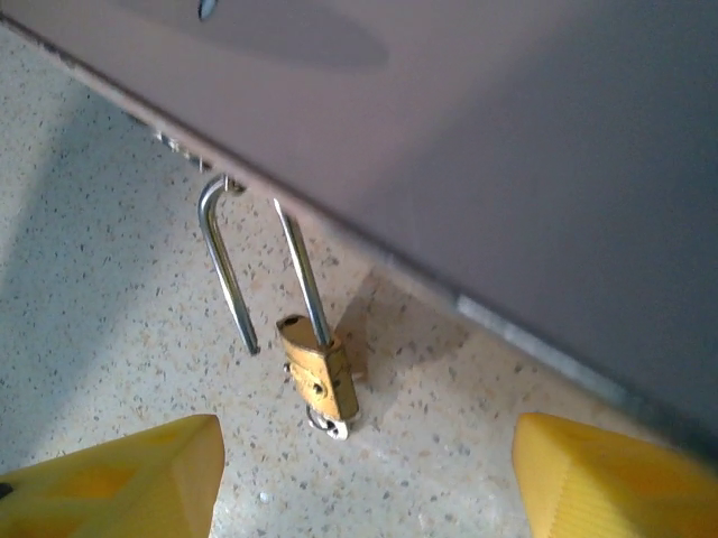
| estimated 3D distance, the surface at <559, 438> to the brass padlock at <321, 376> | 7.3 cm |
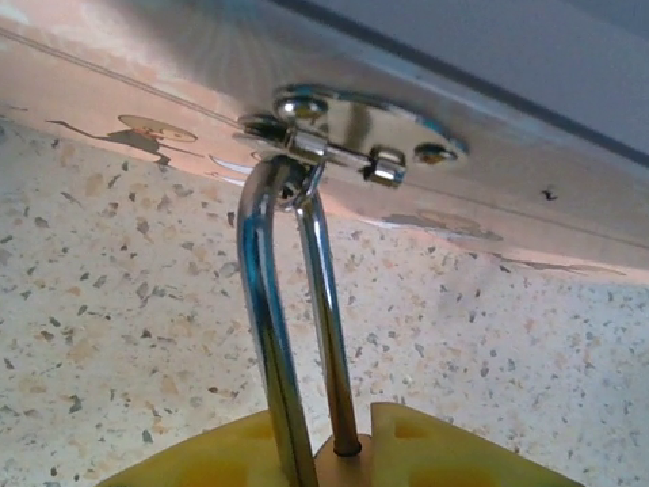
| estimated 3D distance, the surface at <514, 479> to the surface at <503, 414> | 9.7 cm |
